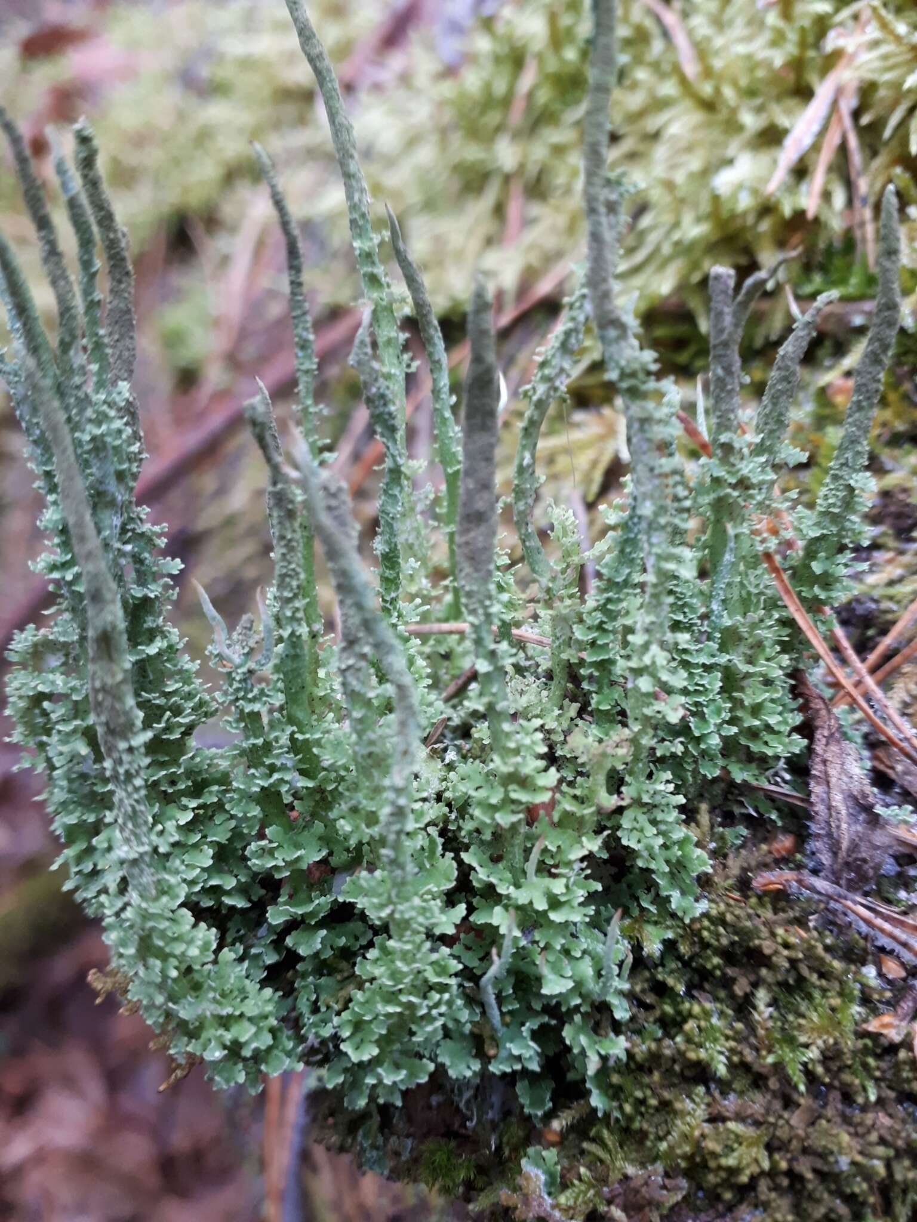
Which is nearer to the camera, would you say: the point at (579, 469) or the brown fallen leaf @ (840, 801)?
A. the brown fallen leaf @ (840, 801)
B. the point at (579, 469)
A
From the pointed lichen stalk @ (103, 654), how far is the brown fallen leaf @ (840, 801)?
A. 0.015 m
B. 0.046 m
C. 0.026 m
B
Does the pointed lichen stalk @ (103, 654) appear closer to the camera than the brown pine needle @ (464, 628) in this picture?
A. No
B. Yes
B
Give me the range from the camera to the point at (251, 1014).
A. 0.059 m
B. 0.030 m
A
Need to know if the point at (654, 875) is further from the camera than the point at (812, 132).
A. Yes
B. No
B
